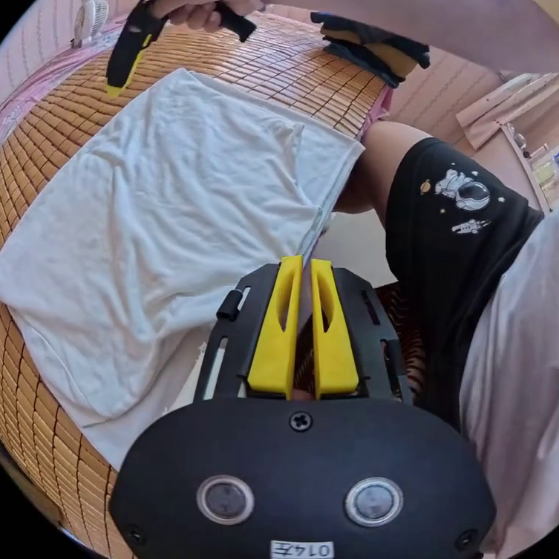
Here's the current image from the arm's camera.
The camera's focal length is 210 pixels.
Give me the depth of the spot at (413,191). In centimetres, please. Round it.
In camera coordinates, the spot at (413,191) has a depth of 23 centimeters.
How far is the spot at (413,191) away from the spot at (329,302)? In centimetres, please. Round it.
A string stretched from the spot at (413,191) to the spot at (329,302) would measure 25 centimeters.
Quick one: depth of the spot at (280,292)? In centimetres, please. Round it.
Looking through the camera, the spot at (280,292) is about 10 centimeters away.
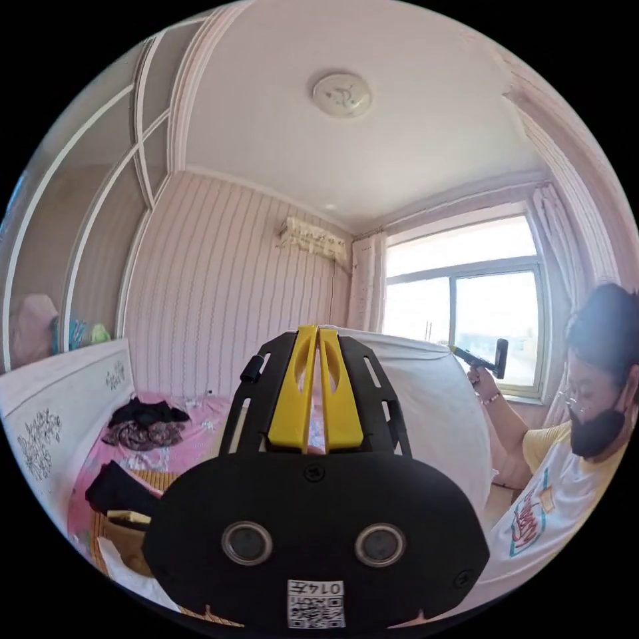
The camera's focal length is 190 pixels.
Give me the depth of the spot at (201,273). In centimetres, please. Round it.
In camera coordinates, the spot at (201,273) has a depth of 182 centimeters.
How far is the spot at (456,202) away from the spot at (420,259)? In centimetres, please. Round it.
A string stretched from the spot at (456,202) to the spot at (420,259) would measure 104 centimeters.
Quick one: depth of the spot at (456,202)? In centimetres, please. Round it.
Looking through the camera, the spot at (456,202) is about 183 centimeters away.
